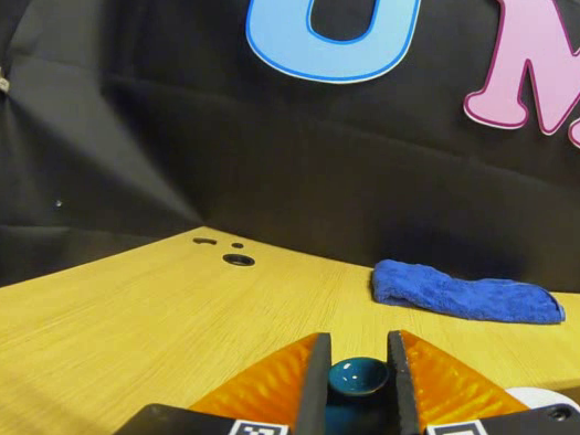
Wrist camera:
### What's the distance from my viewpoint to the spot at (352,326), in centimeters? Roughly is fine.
About 43 centimeters.

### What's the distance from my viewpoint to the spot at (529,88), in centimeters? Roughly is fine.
About 47 centimeters.

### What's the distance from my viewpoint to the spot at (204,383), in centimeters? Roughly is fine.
About 26 centimeters.

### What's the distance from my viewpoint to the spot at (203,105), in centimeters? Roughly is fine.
About 61 centimeters.

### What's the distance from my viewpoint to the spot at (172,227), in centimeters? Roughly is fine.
About 74 centimeters.

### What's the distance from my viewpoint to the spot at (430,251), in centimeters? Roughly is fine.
About 62 centimeters.

